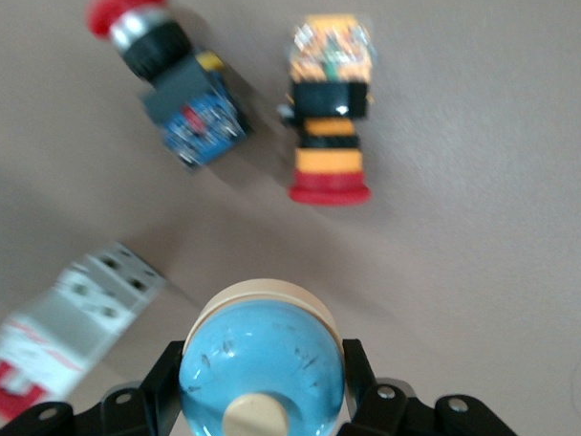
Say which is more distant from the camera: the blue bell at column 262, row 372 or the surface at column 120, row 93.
the surface at column 120, row 93
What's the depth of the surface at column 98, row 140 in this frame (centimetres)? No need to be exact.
about 20 centimetres
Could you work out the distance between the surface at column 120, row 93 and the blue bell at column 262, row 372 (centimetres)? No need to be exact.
about 16 centimetres
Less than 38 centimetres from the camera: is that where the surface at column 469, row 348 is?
yes
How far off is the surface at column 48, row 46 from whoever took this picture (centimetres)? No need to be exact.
about 18 centimetres
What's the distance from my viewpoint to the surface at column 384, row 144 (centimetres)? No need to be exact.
about 18 centimetres
